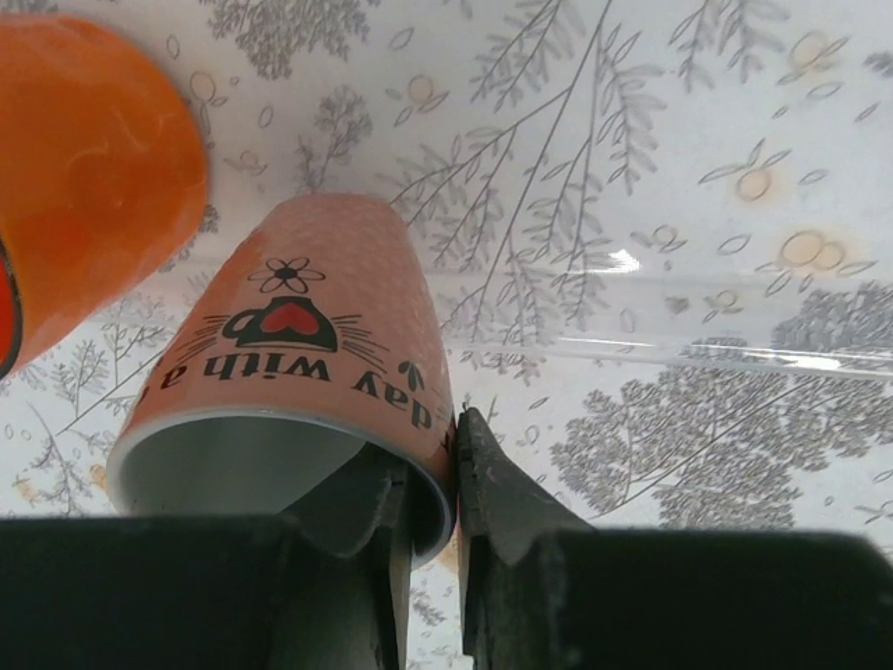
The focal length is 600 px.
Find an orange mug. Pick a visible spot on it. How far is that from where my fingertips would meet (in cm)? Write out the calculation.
Where the fingertips would meet: pixel (434, 417), depth: about 14.9 cm
Orange mug: pixel (299, 376), depth: about 10.5 cm
Forward = object depth - fingertip depth = 10.5 - 14.9 = -4.4 cm
Right of the fingertips: about -2.3 cm
Down from the fingertips: about -1.3 cm
Total distance = sqrt(forward^2 + right^2 + down^2) = sqrt((-4.4)^2 + (-2.3)^2 + (-1.3)^2) = 5.1 cm
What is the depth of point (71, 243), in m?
0.147
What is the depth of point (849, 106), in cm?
15.0
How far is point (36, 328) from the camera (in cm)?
14.8
